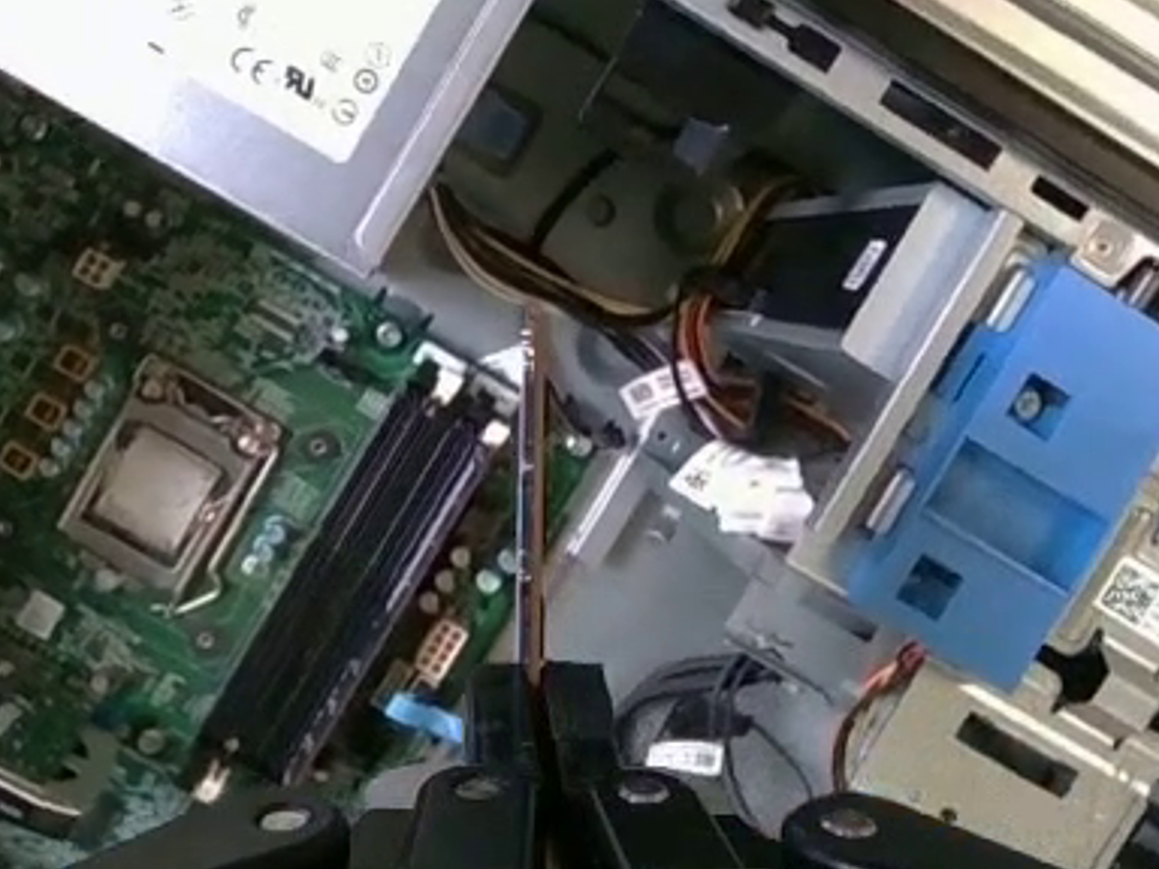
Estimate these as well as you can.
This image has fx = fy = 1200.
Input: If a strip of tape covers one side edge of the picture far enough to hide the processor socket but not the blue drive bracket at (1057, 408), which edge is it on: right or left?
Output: left
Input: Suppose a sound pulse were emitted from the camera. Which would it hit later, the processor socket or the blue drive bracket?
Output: the processor socket
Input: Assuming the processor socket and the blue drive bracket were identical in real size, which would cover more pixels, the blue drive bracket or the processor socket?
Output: the blue drive bracket
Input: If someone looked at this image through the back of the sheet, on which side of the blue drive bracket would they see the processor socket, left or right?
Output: right
